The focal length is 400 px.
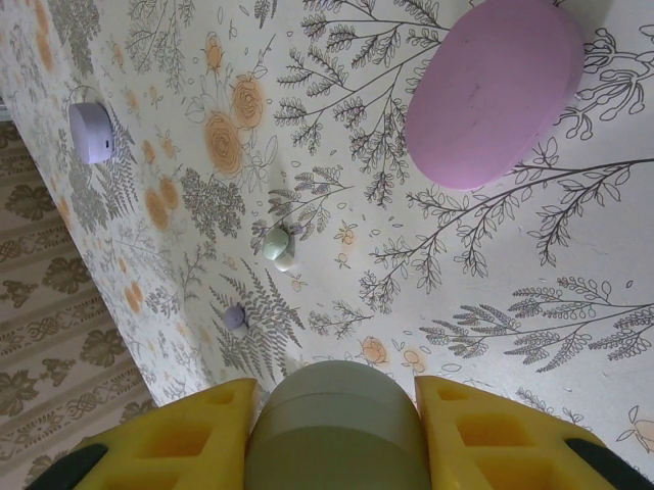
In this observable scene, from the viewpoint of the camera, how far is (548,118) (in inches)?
4.34

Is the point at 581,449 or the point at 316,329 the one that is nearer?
the point at 581,449

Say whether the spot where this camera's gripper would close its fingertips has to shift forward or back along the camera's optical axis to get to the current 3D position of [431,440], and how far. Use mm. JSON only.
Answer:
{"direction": "back", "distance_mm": 22}

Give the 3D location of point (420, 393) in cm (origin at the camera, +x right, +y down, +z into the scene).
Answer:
(1.8, 3.0, 8.0)

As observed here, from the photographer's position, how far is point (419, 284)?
192mm

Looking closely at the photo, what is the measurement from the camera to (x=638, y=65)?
111 mm

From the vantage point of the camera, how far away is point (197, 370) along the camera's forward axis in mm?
448

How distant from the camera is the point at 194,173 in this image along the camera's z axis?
11.79 inches

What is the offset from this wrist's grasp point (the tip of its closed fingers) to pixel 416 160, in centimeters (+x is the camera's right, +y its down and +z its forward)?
(2.9, -6.5, 4.8)

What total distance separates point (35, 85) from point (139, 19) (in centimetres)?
32.3

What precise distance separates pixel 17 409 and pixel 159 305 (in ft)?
1.19

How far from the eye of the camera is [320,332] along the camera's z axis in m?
0.26

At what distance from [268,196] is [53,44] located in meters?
0.34

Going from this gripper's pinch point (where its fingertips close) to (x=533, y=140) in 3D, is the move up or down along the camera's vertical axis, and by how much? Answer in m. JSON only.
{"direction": "up", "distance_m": 0.066}

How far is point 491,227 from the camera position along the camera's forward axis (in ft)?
0.52

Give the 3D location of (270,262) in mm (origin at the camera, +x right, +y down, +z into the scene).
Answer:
(-41, 12, 272)

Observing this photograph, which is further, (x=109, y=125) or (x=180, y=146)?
(x=109, y=125)

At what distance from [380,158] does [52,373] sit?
2.305 feet

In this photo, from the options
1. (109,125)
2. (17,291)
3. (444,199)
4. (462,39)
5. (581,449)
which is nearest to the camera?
(581,449)

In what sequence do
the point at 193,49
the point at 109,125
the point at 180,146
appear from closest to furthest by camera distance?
the point at 193,49 → the point at 180,146 → the point at 109,125

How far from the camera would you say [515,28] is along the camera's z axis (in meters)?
0.10

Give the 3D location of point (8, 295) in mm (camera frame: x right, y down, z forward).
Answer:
(-518, 82, 636)

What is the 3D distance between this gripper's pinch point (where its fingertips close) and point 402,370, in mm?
137

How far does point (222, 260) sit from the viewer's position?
31.8cm

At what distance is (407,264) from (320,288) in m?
0.07

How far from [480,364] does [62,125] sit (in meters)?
0.53

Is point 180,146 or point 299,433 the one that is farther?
point 180,146
